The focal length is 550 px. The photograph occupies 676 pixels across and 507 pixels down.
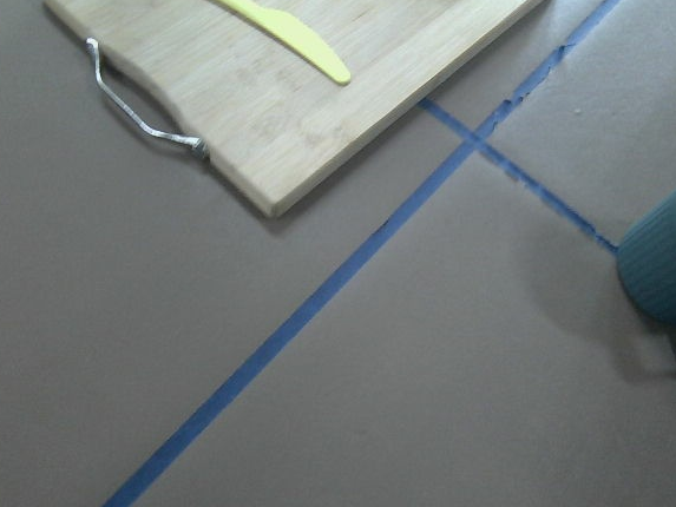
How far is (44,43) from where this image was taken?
370 millimetres

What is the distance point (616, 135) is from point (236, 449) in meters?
0.323

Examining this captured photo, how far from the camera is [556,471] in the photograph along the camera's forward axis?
0.931 ft

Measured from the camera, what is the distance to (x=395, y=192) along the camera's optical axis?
34.8 cm

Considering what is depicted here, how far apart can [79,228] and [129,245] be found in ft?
0.101

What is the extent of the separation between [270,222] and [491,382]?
15.6cm

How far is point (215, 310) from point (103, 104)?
16.0 cm

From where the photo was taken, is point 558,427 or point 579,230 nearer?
point 558,427

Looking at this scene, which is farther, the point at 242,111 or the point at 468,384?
the point at 242,111

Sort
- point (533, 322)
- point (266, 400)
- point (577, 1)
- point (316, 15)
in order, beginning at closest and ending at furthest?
point (266, 400), point (533, 322), point (316, 15), point (577, 1)

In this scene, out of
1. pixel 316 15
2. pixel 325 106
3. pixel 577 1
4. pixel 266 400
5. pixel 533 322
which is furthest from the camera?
pixel 577 1

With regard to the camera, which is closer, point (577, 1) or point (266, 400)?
point (266, 400)

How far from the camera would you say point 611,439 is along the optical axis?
11.66 inches

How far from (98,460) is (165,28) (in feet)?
0.885

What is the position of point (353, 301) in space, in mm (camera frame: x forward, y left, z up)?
(315, -9, -28)

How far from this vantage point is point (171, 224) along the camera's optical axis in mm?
321

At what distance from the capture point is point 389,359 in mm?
302

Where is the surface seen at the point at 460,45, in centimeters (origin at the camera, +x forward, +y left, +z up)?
(38.3, -8.5, 14.4)

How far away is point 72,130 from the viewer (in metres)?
0.344

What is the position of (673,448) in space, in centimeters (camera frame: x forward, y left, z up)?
(29.9, -18.5, -10.8)

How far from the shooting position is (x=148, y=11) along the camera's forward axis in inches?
14.74

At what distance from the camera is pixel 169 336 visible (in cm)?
29.3

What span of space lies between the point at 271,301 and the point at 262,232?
1.67 inches
